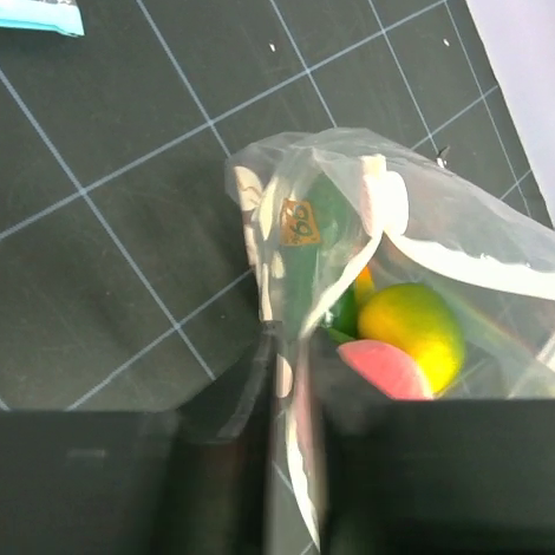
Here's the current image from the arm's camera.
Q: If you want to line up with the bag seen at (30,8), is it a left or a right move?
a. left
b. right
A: a
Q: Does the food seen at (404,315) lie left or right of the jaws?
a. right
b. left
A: a
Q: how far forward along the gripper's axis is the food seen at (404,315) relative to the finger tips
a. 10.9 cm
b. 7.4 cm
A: b
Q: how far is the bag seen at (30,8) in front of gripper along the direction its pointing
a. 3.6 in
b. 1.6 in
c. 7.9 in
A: c
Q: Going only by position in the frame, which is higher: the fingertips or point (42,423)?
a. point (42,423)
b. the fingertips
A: b
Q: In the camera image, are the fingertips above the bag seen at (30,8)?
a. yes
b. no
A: b
